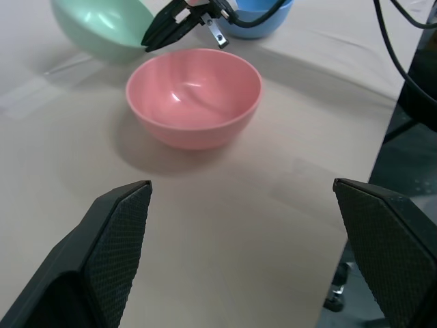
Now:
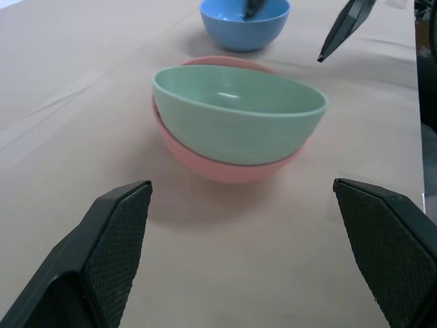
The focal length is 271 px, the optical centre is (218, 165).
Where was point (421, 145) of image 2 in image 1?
[380, 141]
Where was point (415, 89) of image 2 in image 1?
[396, 91]
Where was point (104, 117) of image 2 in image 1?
[108, 83]
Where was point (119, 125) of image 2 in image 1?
[119, 91]
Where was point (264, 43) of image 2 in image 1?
[266, 32]
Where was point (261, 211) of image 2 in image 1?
[216, 175]
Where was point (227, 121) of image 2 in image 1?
moved
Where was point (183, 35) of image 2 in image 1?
hidden
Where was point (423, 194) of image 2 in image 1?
hidden
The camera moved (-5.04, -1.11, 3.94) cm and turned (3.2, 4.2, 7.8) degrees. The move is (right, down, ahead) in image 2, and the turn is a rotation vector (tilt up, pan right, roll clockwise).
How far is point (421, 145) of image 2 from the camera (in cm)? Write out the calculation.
Match in image 1: (380, 141)
Lens distortion: small
With the camera's turn undone = (380, 141) rotated by (-3.2, -4.2, -7.8) degrees = (350, 137)
Parallax in x = 350 − 421 = -71 px
Pixels from centre = 350 − 218 = 132 px
Depth = (focal length × move right − pixels from centre × move ahead) / parallax = (271 × (-5.04) − 132 × 3.94) / (-71) = (-1365.84 − 520.08) / (-71) = -1885.92 / (-71) = 26.6 cm
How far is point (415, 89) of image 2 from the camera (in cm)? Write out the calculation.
Match in image 1: (396, 91)
Lens distortion: small
With the camera's turn undone = (396, 91) rotated by (-3.2, -4.2, -7.8) degrees = (357, 89)
Parallax in x = 357 − 415 = -58 px
Pixels from centre = 357 − 218 = 139 px
Depth = (focal length × move right − pixels from centre × move ahead) / parallax = (271 × (-5.04) − 139 × 3.94) / (-58) = (-1365.84 − 547.66) / (-58) = -1913.5 / (-58) = 33.0 cm
